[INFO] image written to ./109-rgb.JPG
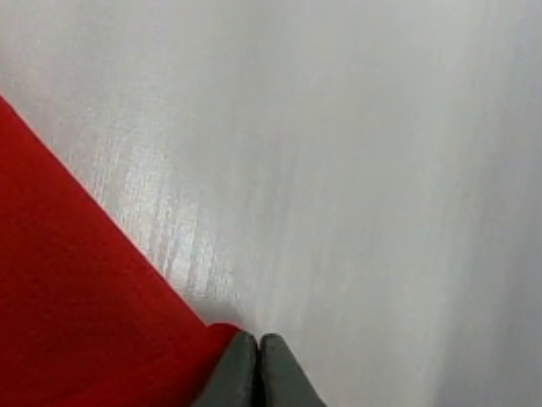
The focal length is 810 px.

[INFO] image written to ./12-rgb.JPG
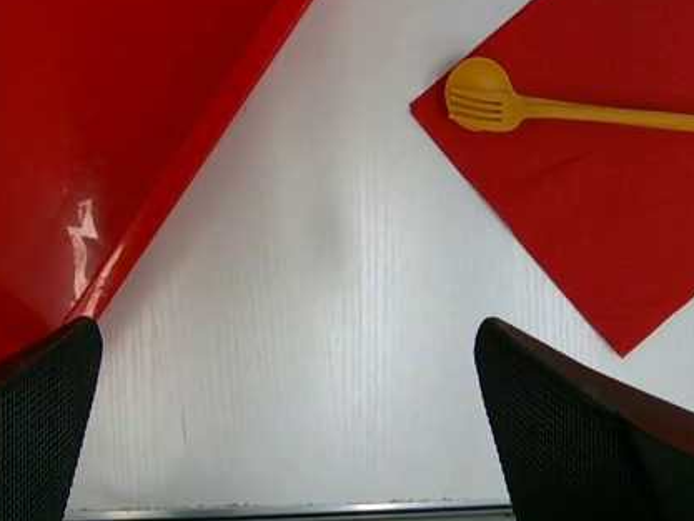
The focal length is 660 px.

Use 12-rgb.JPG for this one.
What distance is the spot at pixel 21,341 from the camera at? 38.7 centimeters
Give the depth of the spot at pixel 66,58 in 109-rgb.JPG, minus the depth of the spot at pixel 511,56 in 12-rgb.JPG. -25.8 centimeters
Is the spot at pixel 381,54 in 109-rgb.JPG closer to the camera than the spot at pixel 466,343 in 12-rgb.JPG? Yep
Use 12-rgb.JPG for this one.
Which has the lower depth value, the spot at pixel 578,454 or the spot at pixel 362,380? The spot at pixel 578,454
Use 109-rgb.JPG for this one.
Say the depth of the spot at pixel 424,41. 16.6 centimeters
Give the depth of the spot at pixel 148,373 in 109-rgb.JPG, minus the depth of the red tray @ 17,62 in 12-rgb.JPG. -23.2 centimeters
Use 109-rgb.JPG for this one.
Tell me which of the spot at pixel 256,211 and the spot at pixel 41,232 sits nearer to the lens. The spot at pixel 41,232
